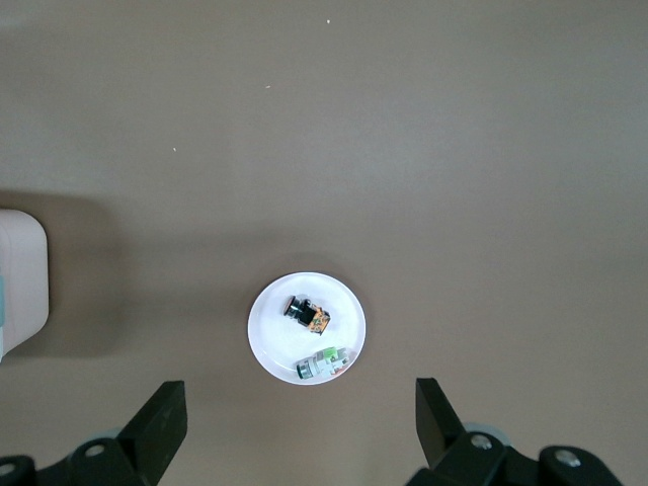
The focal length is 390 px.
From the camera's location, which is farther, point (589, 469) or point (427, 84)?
point (427, 84)

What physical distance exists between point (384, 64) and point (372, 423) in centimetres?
57.9

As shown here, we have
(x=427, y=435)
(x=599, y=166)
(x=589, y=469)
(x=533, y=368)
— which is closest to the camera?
(x=589, y=469)

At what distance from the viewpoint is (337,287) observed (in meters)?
0.618

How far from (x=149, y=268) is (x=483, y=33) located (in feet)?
2.045

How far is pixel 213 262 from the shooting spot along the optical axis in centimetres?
61.3

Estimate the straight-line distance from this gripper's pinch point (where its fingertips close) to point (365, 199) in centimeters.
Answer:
46.9

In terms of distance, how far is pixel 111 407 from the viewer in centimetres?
63.9

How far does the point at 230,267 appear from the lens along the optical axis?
2.018 feet

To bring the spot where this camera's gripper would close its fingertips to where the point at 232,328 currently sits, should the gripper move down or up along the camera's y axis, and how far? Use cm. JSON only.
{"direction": "down", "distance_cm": 7.5}

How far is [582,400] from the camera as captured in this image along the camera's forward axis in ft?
2.202

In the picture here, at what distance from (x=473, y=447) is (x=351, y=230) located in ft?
1.699

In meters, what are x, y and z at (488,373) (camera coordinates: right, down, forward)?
(0.274, 0.217, 0.657)

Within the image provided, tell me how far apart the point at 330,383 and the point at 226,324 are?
197 millimetres

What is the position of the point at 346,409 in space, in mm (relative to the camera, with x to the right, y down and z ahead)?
(35, 277, 656)

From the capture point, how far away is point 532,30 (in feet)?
1.917

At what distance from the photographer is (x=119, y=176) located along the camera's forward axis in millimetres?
589

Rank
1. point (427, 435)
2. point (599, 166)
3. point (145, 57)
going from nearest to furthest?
point (427, 435), point (145, 57), point (599, 166)

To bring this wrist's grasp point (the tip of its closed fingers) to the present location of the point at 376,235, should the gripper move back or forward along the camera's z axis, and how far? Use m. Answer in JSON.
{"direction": "forward", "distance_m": 0.454}

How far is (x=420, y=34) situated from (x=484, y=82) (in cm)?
12.0

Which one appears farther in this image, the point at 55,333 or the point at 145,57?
the point at 55,333

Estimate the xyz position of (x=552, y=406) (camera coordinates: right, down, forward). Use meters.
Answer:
(0.391, 0.280, 0.671)

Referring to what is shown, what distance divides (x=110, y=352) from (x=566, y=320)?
2.463 feet

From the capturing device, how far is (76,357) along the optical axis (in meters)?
0.625

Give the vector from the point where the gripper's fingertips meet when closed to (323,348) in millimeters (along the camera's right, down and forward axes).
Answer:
(7, 109, 470)

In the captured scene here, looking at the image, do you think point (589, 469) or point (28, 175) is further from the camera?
point (28, 175)

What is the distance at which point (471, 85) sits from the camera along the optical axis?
1.941 ft
